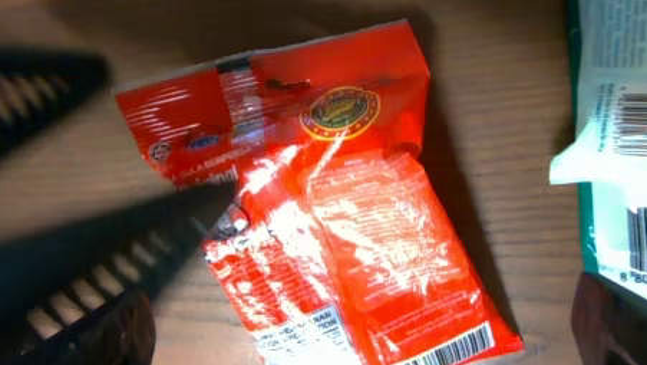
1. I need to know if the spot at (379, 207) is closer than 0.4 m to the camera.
yes
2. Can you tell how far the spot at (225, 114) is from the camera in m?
0.162 m
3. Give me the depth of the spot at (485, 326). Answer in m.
0.181 m
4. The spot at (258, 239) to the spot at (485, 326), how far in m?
0.094 m
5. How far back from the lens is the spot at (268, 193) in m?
0.169 m
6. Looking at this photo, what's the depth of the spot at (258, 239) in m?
0.175 m
